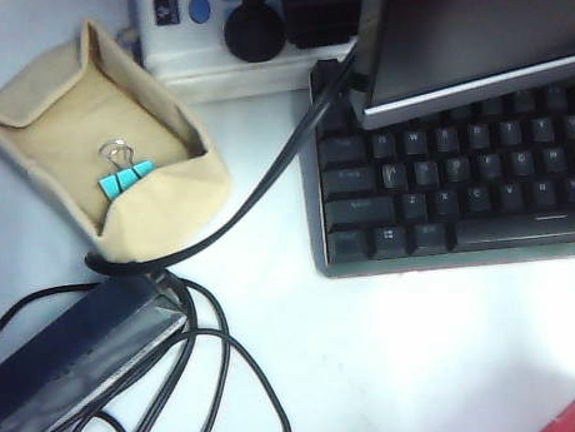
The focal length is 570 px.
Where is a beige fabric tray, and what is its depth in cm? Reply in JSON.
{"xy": [59, 117], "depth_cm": 36.7}
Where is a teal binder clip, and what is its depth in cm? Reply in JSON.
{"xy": [123, 177], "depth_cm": 34.8}
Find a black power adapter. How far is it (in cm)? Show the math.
Location: (76, 353)
Opposite edges: (46, 326), (96, 387)
Apparent size = sqrt((96 - 46)**2 + (387 - 326)**2) = 79 px
Real size ~ 4.4 cm
Distance from the camera = focal length * real size / apparent size = 570 * 4.4 / 79 = 31.7 cm
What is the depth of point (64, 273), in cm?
35.7
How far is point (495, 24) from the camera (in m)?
0.197
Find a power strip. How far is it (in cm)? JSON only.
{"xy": [221, 16], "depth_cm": 36.4}
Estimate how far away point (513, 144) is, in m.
0.338
